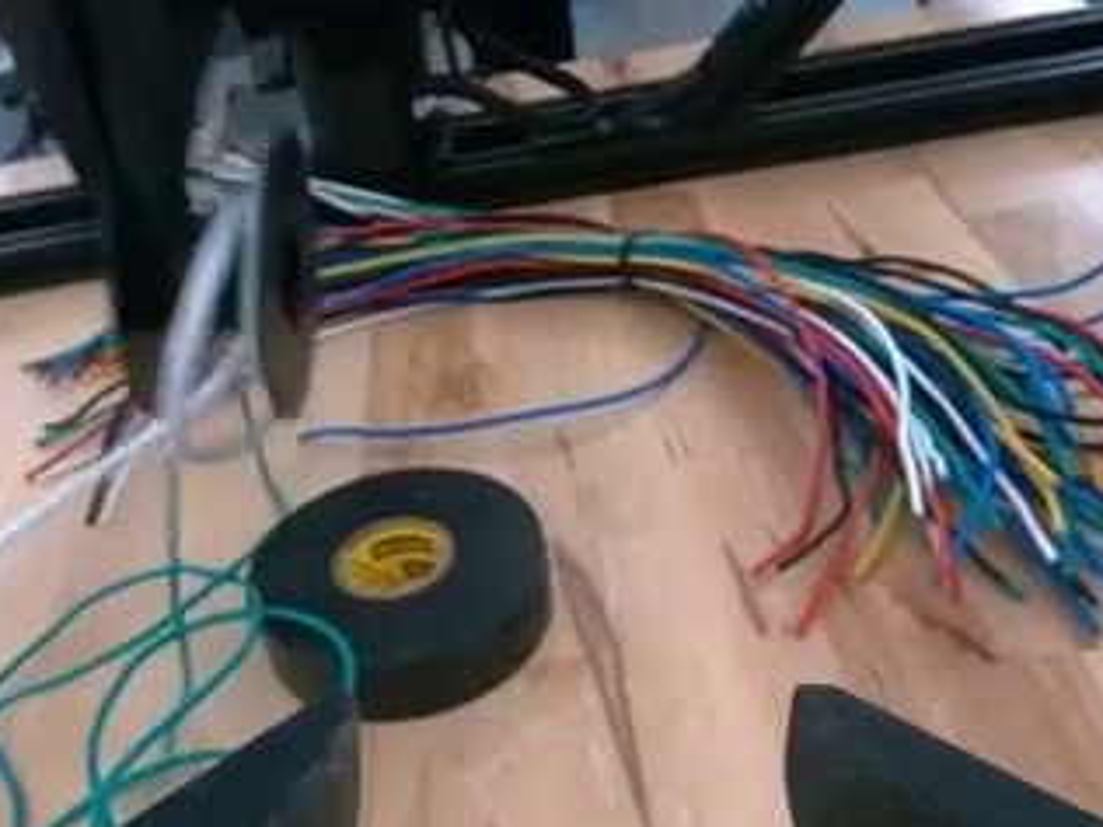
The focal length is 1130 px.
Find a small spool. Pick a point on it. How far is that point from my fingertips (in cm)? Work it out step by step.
Where the fingertips would meet: pixel (578, 753), depth ≈ 11.0 cm
Small spool: pixel (406, 556), depth ≈ 29.2 cm
Ahead = object depth - fingertip depth = 29.2 - 11.0 = 18.2 cm
Right of the fingertips ≈ -2.7 cm
Down from the fingertips ≈ -1.9 cm
Distance = sqrt(ahead^2 + right^2 + down^2) = sqrt(18.2^2 + (-2.7)^2 + (-1.9)^2) = 18.5 cm
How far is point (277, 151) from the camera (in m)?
0.250
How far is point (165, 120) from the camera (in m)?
0.239
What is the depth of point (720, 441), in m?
0.336
